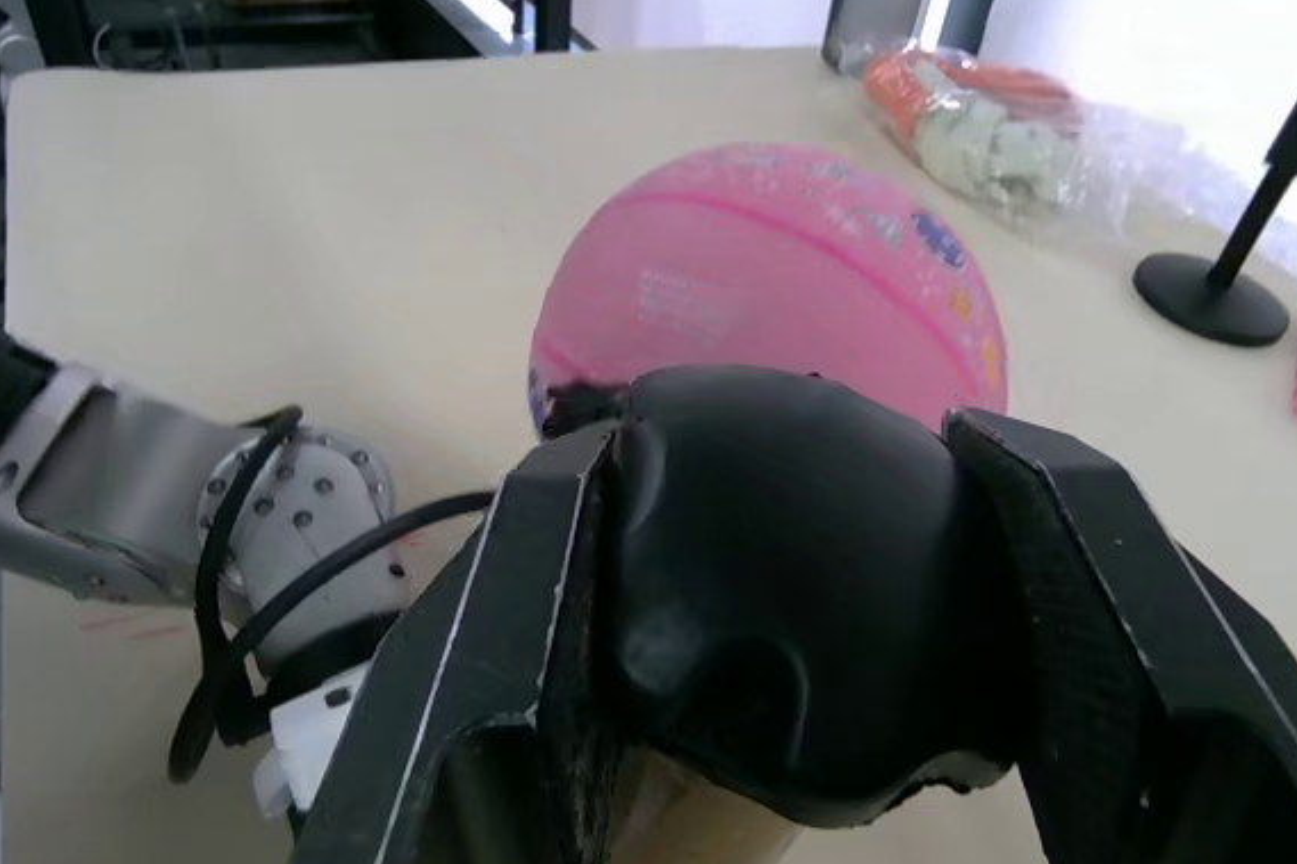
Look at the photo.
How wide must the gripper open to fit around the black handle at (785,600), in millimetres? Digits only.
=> 34
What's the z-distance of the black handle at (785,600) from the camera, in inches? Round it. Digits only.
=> 3
